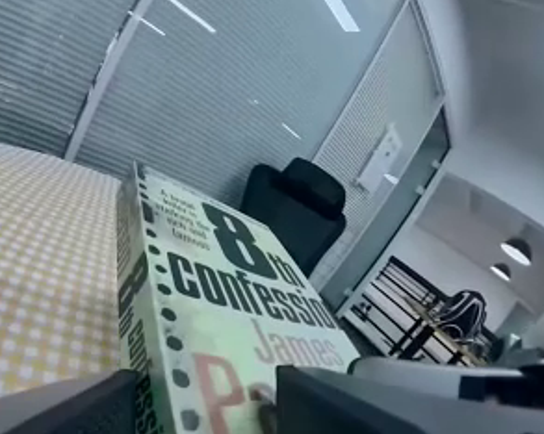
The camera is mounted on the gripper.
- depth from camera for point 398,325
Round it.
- The distance from the camera to point 398,325 comes out to 3.21 meters.
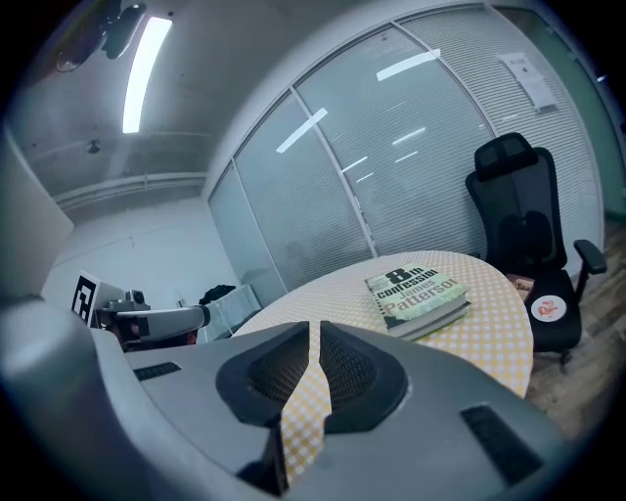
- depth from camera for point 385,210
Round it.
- The distance from the camera to point 385,210 comes out to 0.93 meters.
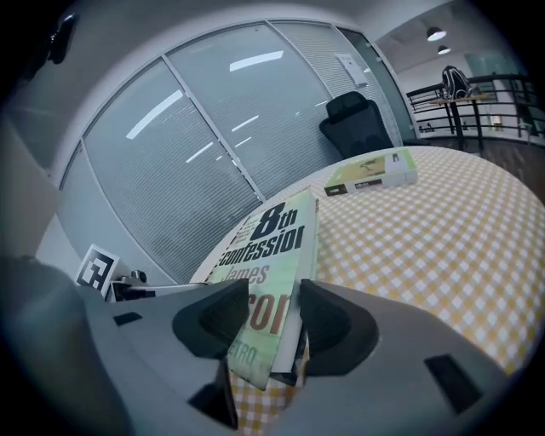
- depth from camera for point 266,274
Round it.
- The distance from the camera to point 266,274 comes out to 0.11 meters.
